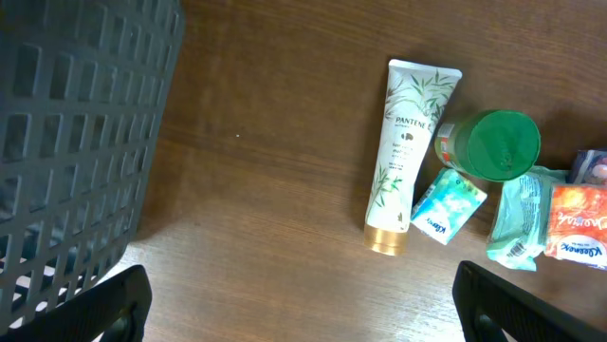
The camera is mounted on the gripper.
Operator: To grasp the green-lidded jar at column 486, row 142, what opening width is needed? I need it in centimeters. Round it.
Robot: 6 cm.
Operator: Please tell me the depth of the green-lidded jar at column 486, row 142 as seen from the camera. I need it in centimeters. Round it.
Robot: 28 cm.
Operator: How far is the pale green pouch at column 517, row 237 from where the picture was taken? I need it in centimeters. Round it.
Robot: 34 cm.
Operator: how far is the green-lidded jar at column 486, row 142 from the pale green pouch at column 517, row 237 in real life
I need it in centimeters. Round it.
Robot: 13 cm.
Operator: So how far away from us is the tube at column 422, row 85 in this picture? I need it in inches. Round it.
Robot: 13 in.
